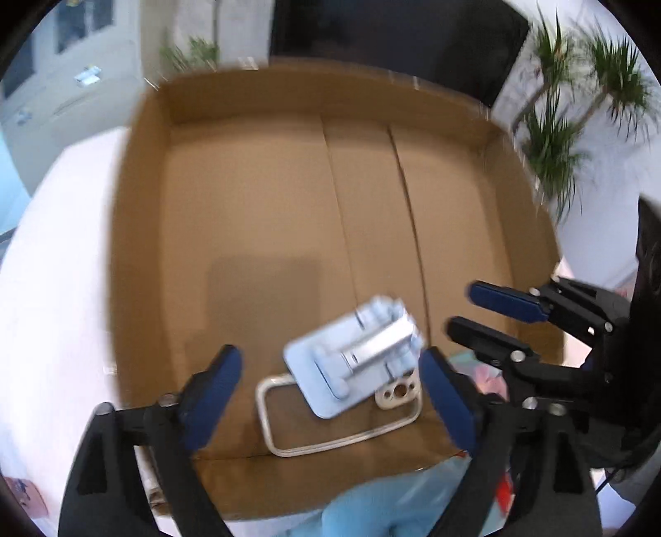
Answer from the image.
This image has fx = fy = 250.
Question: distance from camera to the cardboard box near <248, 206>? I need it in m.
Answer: 0.198

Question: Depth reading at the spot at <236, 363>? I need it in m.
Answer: 0.105

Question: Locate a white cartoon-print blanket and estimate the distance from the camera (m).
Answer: white cartoon-print blanket not visible

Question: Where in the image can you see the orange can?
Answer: no orange can in view

